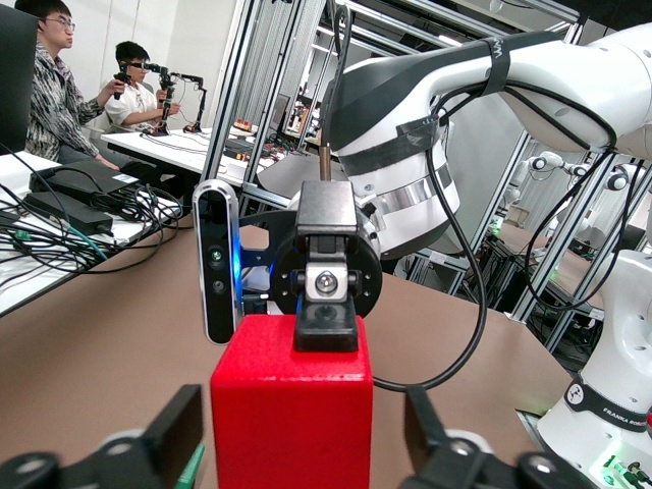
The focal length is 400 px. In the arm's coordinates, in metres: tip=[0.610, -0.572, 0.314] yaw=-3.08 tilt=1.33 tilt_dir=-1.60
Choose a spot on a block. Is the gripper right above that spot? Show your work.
Block: pixel (290, 408)
Going straight down, the gripper lands at: (304, 398)
Gap right in the picture ≈ -0.010 m
Gap up in the picture ≈ -0.035 m
Picture right, in the arm's axes = (cos(yaw), sin(yaw)) = (cos(-3.08), sin(-3.08)) = (-0.998, -0.062)
Picture up, in the arm's axes = (-sin(yaw), cos(yaw)) = (0.062, -0.998)
Move = gap right × picture right + gap up × picture up = -0.010 × (-0.998, -0.062) + (-0.035) × (0.062, -0.998) = (0.008, 0.036) m
Target = tip + move = (0.610, -0.572) + (0.008, 0.036) = (0.618, -0.536) m
Length of the move = √(0.008² + 0.036²) = 0.037 m
Lined up (within 0.02 m)? 0.037 ≥ 0.02, so no
